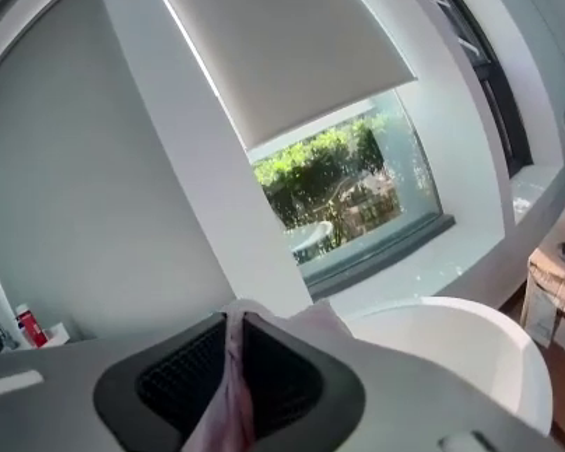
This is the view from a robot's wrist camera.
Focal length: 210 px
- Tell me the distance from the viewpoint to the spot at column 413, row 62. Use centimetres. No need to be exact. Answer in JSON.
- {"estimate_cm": 69}
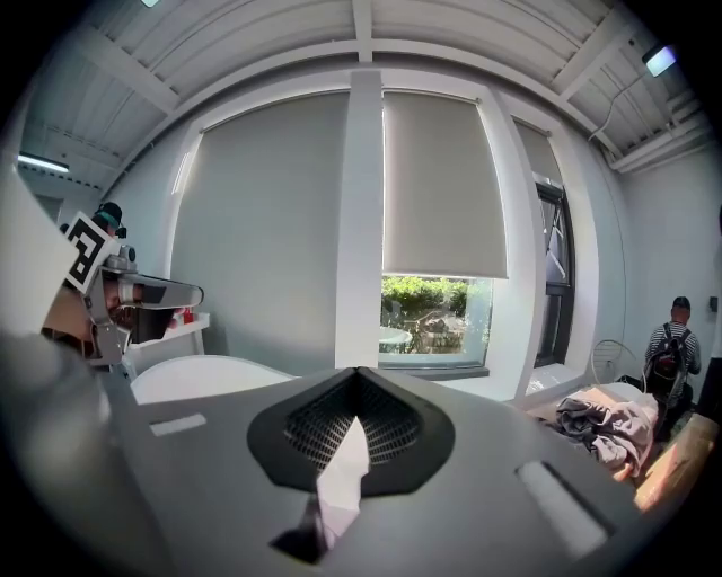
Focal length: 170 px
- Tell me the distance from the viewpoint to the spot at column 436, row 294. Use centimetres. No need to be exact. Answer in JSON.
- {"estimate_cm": 109}
